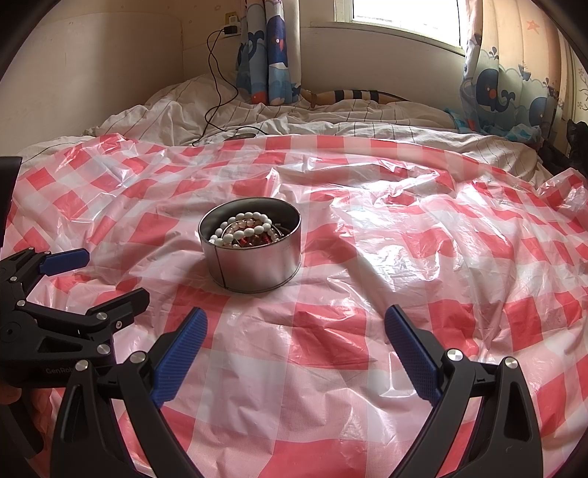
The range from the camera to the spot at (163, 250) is 9.1 inches.
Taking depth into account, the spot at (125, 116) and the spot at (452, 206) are 32.5 inches apart.
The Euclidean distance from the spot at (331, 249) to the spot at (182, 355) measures 7.2 inches.
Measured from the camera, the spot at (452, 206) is 11.9 inches away.
